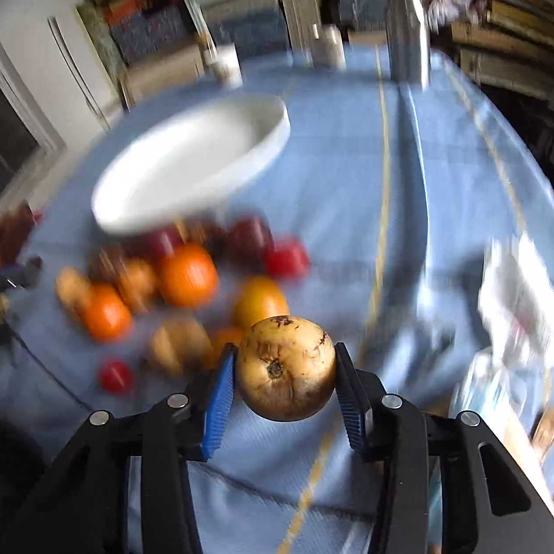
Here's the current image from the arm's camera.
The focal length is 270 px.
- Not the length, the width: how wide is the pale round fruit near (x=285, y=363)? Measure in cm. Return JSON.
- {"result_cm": 3.9}
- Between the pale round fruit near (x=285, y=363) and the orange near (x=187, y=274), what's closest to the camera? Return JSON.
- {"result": "pale round fruit"}
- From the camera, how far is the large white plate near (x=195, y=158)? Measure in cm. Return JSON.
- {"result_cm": 30.0}
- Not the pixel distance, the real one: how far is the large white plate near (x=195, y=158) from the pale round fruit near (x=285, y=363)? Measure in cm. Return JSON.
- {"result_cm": 29.5}
